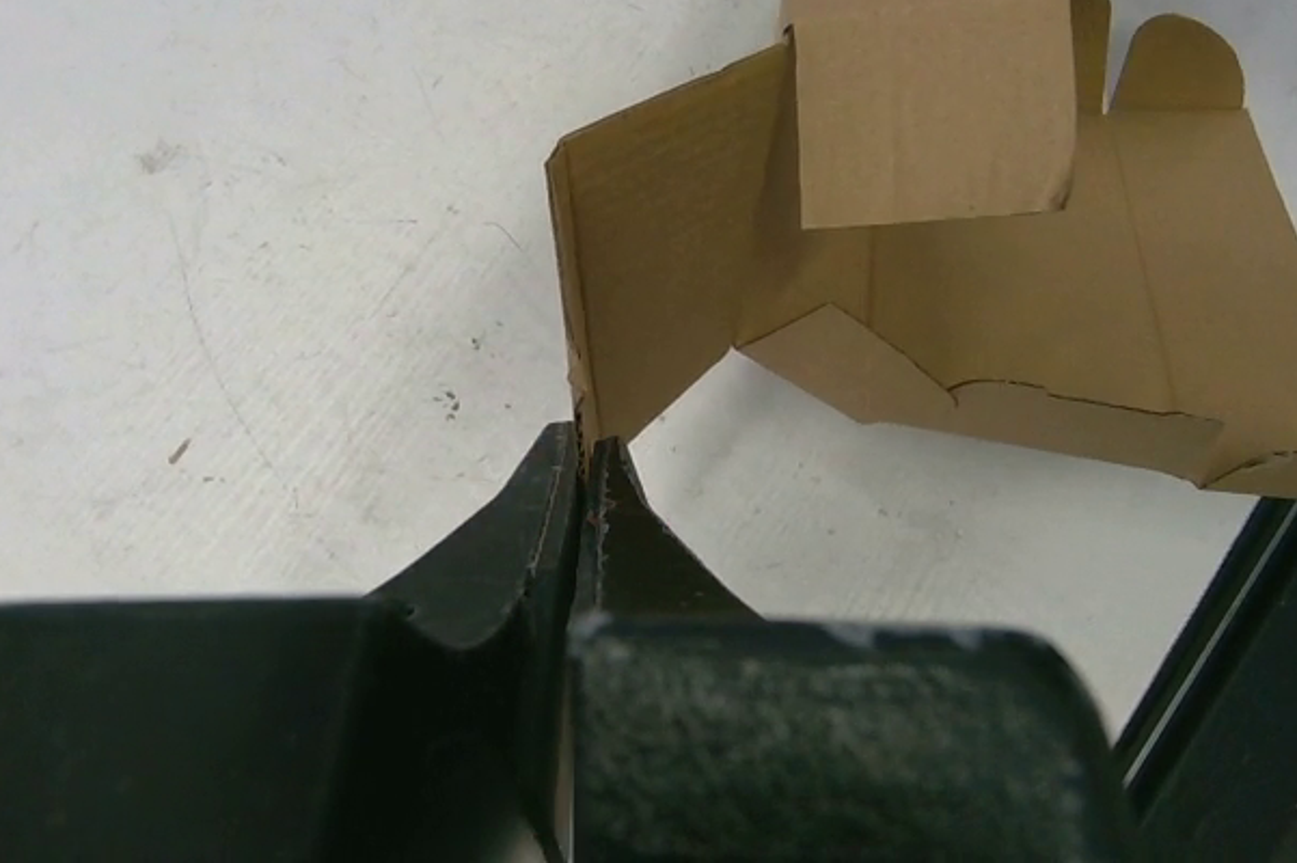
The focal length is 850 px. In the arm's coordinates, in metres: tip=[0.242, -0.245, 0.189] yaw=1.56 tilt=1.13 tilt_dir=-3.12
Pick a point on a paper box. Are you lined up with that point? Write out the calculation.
Paper box: at (944, 281)
Going straight down, the gripper lands at: (638, 514)
Offset right in the picture ≈ 0.110 m
Offset up in the picture ≈ 0.081 m
Picture right, in the arm's axes = (cos(yaw), sin(yaw)) = (cos(1.56), sin(1.56)) = (0.011, 1.000)
Picture up, in the arm's axes = (-sin(yaw), cos(yaw)) = (-1.000, 0.011)
Move = offset right * picture right + offset up * picture up = 0.110 * (0.011, 1.000) + 0.081 * (-1.000, 0.011) = (-0.080, 0.111) m
Target = tip + move = (0.242, -0.245) + (-0.080, 0.111) = (0.162, -0.134) m
Length of the move = sqrt((-0.080)^2 + 0.111^2) = 0.137 m
Lined up (within 0.02 m)? 0.137 >= 0.02, so no
